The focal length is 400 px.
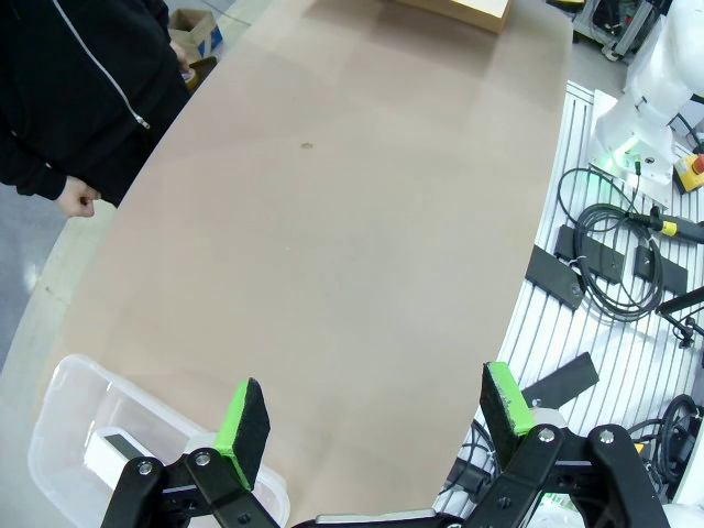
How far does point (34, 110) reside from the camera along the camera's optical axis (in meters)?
0.468

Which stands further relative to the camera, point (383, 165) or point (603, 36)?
point (603, 36)

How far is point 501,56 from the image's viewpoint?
617 mm

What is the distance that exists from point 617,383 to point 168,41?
43.21 inches

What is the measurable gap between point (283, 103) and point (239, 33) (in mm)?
1748

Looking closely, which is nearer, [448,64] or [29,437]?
[448,64]

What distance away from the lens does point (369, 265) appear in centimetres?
51.7

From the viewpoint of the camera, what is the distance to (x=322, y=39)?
636mm

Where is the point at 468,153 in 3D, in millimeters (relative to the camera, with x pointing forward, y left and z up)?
(560, -174, 171)

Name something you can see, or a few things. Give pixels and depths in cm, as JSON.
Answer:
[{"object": "bin", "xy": [65, 414], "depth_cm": 40.3}]

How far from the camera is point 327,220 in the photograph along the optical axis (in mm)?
536

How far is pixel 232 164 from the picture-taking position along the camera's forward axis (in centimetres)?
56.6

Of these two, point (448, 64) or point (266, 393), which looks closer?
point (266, 393)

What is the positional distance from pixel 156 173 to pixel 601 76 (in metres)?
2.244

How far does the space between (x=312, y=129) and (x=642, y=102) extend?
59.9 centimetres

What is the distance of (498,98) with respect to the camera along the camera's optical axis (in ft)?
1.936

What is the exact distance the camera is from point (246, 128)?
58.5 centimetres

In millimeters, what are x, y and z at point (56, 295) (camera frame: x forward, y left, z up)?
(1478, 1357, -126)
